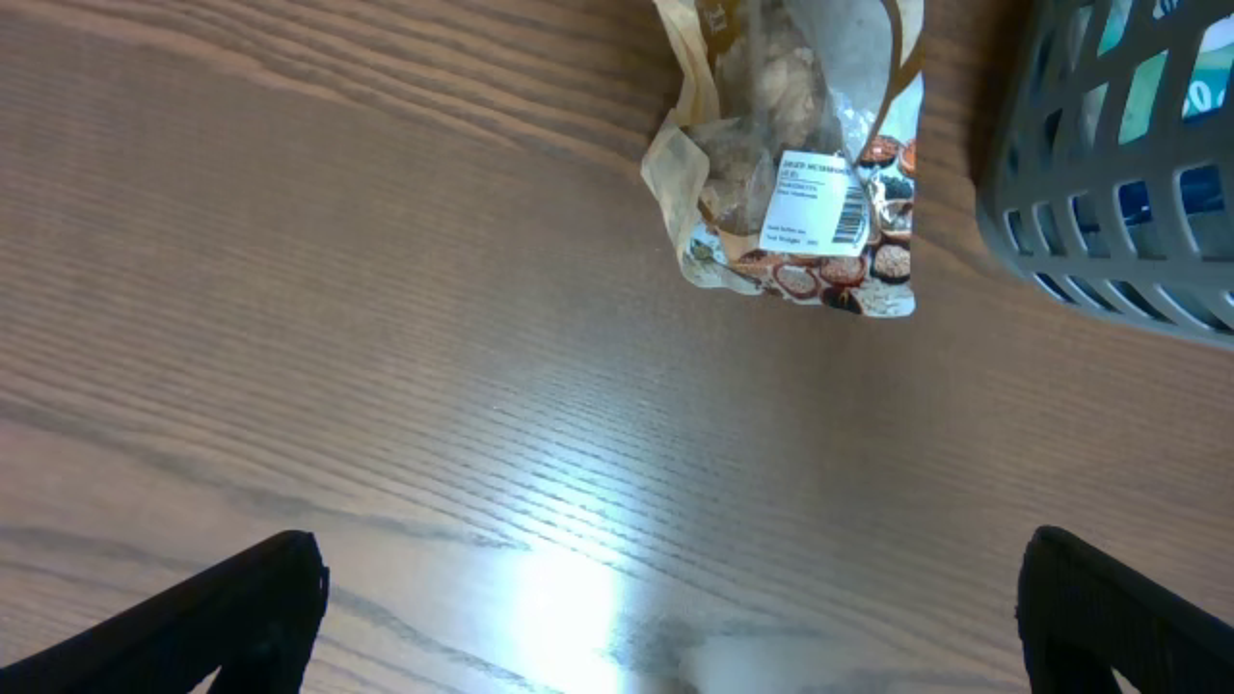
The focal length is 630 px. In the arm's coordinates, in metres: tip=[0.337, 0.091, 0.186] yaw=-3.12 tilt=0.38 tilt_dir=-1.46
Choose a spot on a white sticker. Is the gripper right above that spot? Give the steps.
White sticker: at (816, 224)
Going straight down, the gripper lands at: (634, 386)
Error right in the picture ≈ 0.075 m
Error up in the picture ≈ 0.072 m
Picture right, in the arm's axes = (cos(yaw), sin(yaw)) = (cos(-3.12), sin(-3.12)) = (-1.000, -0.022)
Picture up, in the arm's axes = (-sin(yaw), cos(yaw)) = (0.022, -1.000)
Move = error right × picture right + error up × picture up = 0.075 × (-1.000, -0.022) + 0.072 × (0.022, -1.000) = (-0.073, -0.074) m
Goal = tip + move = (0.337, 0.091) + (-0.073, -0.074) = (0.264, 0.017) m
Distance to move = √((-0.073)² + (-0.074)²) = 0.104 m
Lined up (within 0.02 m)? 0.104 ≥ 0.02, so no
